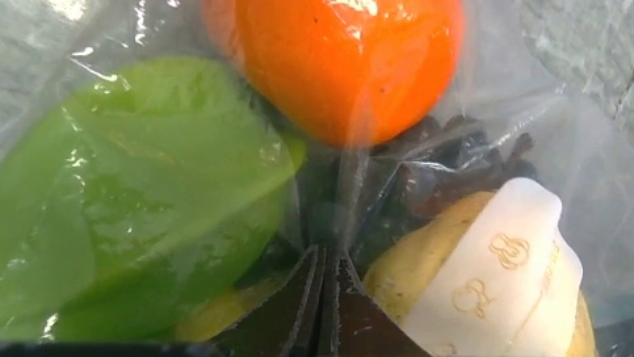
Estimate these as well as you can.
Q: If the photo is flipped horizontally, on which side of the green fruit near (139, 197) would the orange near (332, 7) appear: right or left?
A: Left
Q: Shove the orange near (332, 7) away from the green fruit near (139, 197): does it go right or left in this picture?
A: Right
